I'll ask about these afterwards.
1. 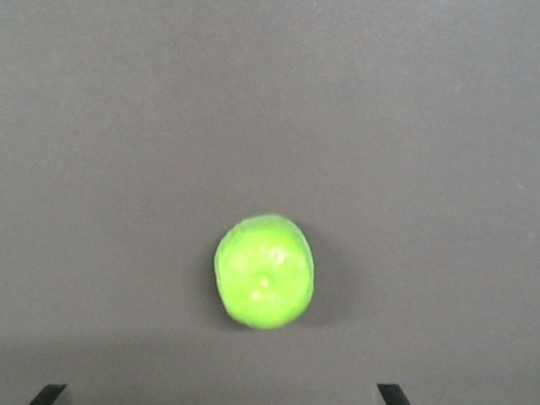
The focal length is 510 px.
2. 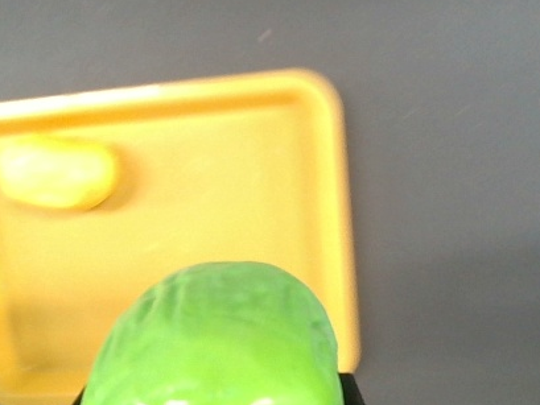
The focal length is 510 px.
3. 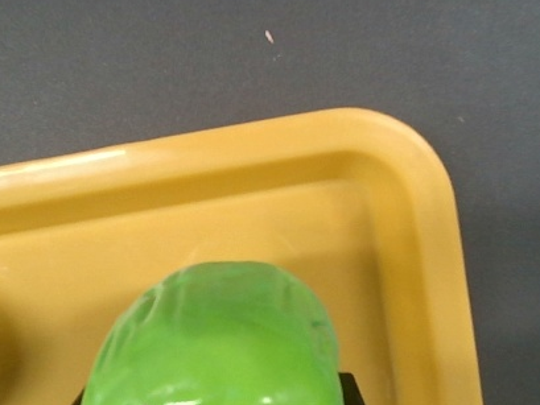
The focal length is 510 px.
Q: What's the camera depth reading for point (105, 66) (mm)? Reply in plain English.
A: The distance from the camera to point (105, 66) is 199 mm.
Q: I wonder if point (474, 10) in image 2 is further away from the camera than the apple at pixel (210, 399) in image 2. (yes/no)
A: Yes
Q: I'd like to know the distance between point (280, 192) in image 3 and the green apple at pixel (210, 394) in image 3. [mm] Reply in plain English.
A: The distance separating point (280, 192) in image 3 and the green apple at pixel (210, 394) in image 3 is roughly 108 mm.
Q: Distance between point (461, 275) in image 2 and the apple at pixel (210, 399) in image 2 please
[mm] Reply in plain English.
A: In the real scene, point (461, 275) in image 2 and the apple at pixel (210, 399) in image 2 are separated by 381 mm, point to point.
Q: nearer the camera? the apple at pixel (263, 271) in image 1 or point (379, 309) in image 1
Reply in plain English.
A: The nearer to the camera, of the apple at pixel (263, 271) in image 1 and point (379, 309) in image 1, is the apple at pixel (263, 271) in image 1.
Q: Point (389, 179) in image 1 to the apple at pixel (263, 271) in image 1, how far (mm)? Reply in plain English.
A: Straight-line distance, point (389, 179) in image 1 to the apple at pixel (263, 271) in image 1: 127 mm.
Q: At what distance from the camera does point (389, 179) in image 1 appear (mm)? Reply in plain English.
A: Point (389, 179) in image 1 sits 388 mm from the camera.
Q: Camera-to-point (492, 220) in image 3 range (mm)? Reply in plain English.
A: The distance from the camera to point (492, 220) in image 3 is 208 mm.
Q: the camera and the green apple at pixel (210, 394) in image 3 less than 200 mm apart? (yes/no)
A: Yes
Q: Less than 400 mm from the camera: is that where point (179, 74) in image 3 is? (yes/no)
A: Yes
